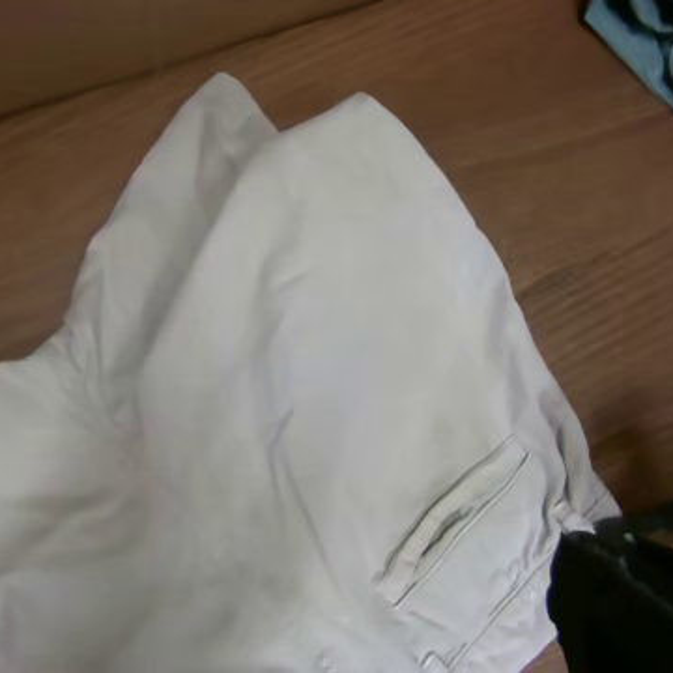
Looking at the image, is the back pocket situated on the gripper's left or right?
Answer: Right.
gripper pushed 20 in where it points... still short of the back pocket?
Answer: No.
